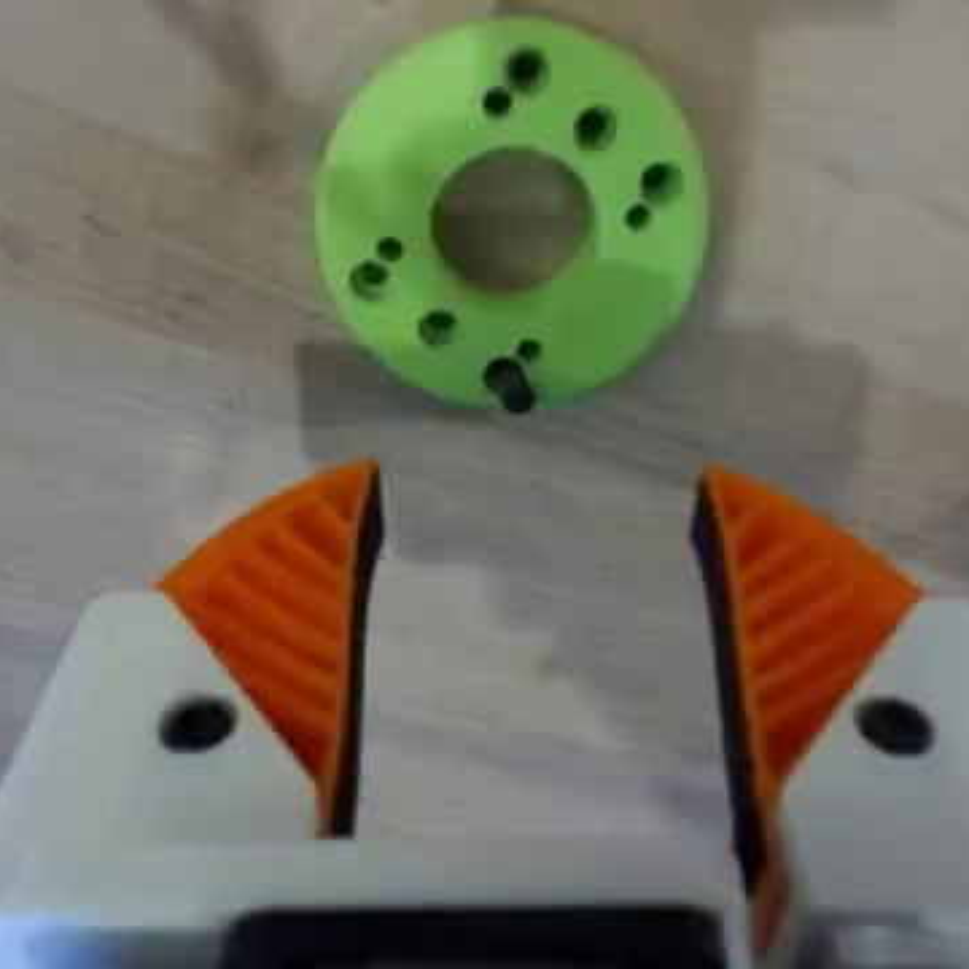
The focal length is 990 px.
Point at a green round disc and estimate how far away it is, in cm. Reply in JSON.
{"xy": [512, 82], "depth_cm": 21.3}
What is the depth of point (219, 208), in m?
0.237
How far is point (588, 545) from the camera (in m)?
0.283
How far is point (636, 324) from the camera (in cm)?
23.5
